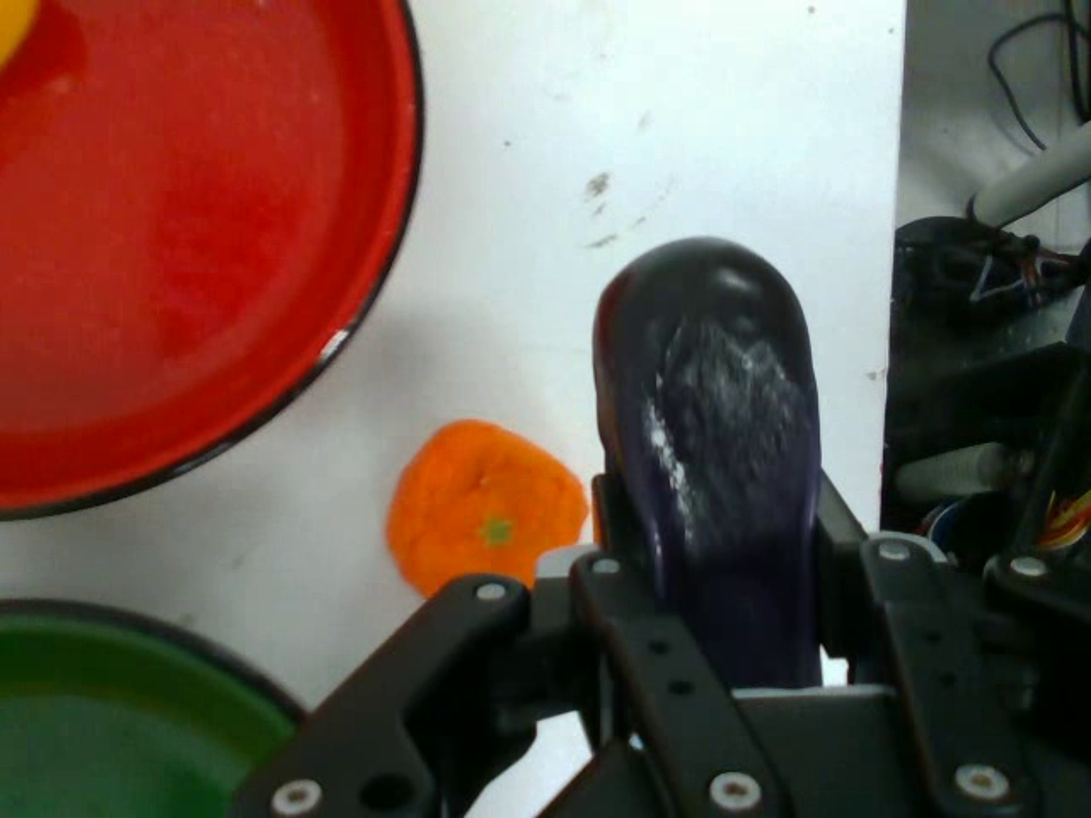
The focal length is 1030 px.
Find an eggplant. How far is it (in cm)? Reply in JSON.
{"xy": [706, 392], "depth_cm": 16.9}
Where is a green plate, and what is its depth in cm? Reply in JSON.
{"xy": [133, 720], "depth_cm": 29.7}
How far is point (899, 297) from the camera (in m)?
0.839
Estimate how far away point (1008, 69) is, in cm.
107.0
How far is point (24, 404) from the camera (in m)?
0.308
